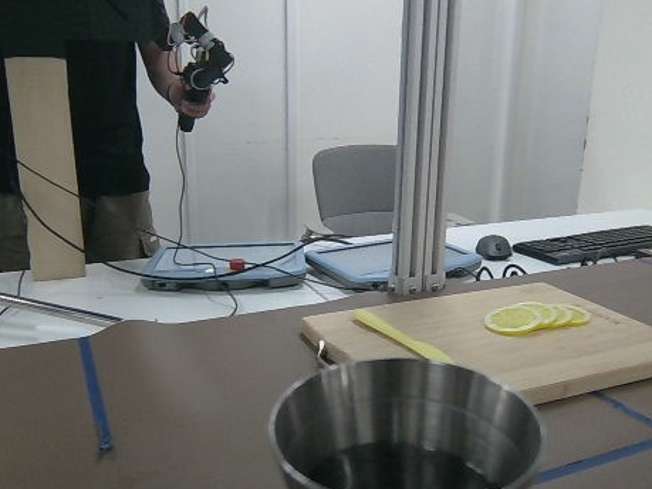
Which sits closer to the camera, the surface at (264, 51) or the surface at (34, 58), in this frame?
The surface at (34, 58).
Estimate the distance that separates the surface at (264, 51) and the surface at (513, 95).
102.3 centimeters.
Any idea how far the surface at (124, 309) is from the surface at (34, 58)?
46.4 centimeters.
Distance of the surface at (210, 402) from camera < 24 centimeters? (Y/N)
N.
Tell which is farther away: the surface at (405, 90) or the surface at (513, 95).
The surface at (513, 95).
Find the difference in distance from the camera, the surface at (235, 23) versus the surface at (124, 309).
151.0 centimeters.
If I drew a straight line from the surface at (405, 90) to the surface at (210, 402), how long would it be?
41.8 centimeters.
